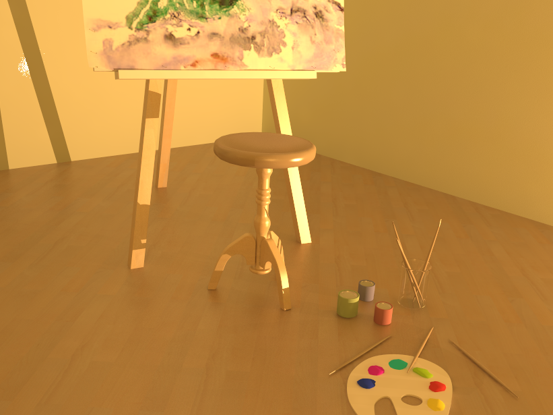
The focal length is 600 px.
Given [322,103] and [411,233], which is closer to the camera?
[411,233]

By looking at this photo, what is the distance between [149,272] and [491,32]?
84.0 inches

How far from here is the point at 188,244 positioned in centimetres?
257

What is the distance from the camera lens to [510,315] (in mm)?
2091

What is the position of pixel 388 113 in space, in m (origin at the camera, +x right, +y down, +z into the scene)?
(0.70, -0.58, 3.69)

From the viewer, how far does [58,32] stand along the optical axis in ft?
11.4

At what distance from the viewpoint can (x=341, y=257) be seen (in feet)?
8.25

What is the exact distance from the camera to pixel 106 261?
238 centimetres

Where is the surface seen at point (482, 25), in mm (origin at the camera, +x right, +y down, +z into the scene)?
(1088, -960, 3118)

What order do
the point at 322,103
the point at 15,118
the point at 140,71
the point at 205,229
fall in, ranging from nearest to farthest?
the point at 140,71 → the point at 205,229 → the point at 15,118 → the point at 322,103

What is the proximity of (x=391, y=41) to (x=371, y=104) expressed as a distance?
1.35ft

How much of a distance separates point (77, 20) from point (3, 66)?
496 mm

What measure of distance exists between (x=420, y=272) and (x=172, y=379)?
910 mm

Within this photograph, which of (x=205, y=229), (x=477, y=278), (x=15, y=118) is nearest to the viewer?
(x=477, y=278)

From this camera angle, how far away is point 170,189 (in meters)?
3.28

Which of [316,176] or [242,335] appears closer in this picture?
[242,335]

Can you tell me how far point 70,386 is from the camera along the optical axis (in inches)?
63.7

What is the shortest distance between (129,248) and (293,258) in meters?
0.66

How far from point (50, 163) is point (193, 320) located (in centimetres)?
209

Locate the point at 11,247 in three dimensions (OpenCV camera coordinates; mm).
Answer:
(-1067, 164, 2462)

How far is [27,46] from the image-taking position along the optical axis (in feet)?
11.1

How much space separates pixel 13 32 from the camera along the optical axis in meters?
3.32

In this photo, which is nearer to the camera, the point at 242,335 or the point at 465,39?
the point at 242,335
